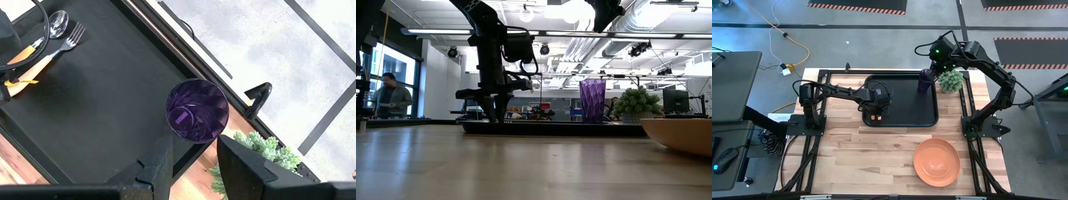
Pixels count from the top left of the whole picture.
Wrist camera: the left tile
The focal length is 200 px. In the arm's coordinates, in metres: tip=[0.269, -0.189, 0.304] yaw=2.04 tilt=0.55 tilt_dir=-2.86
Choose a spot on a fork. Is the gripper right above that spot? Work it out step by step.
Fork: pixel (66, 44)
Going straight down, the gripper lands at: (167, 143)
Error right in the image ≈ -0.220 m
Error up in the image ≈ 0.209 m
Image right, in the arm's axes = (cos(yaw), sin(yaw)) = (cos(2.04), sin(2.04)) = (-0.452, 0.892)
Image up, in the arm's axes = (-sin(yaw), cos(yaw)) = (-0.892, -0.452)
Move = error right * image right + error up * image up = -0.220 * (-0.452, 0.892) + 0.209 * (-0.892, -0.452) = (-0.087, -0.291) m
New position = tip + move = (0.269, -0.189) + (-0.087, -0.291) = (0.182, -0.480) m
Length of the move = sqrt((-0.087)^2 + (-0.291)^2) = 0.304 m
Lined up (within 0.02 m)? 0.304 >= 0.02, so no
